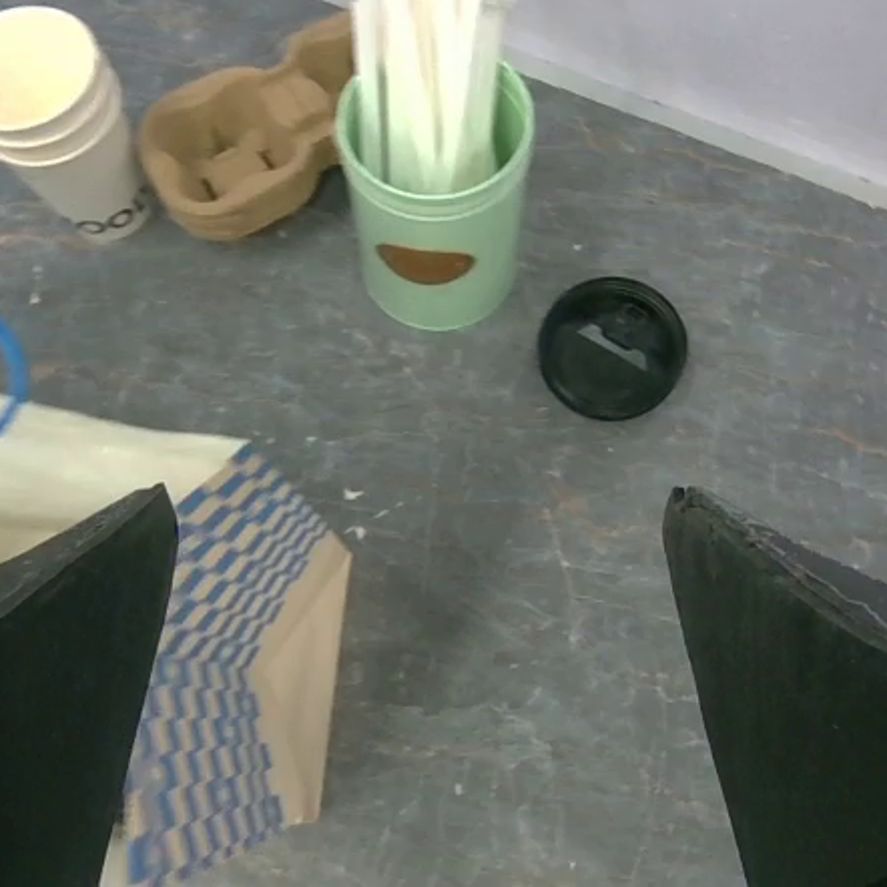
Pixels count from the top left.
In reality, the black lid is 0.092 m wide.
The z-distance from the camera to the brown cup carrier is 0.605 m.
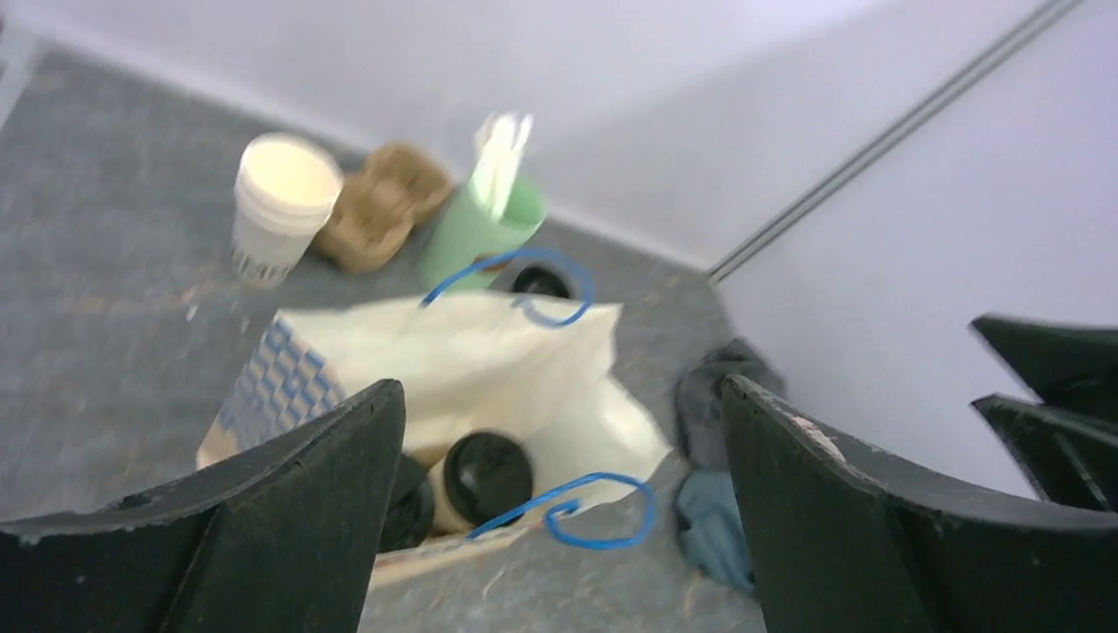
In reality, the brown cup carrier is 0.100 m wide.
The z-distance from the camera to the brown cup carrier is 0.700 m.
